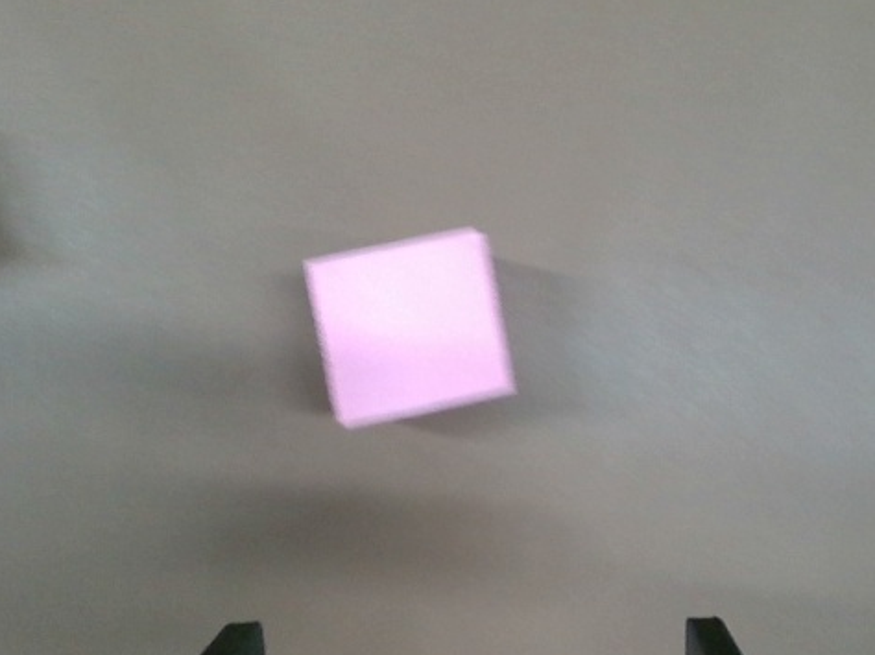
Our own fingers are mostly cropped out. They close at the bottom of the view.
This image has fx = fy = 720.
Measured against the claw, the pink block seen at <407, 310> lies left.
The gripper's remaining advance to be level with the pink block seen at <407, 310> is 9.5cm.
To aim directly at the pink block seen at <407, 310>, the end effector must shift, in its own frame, up.
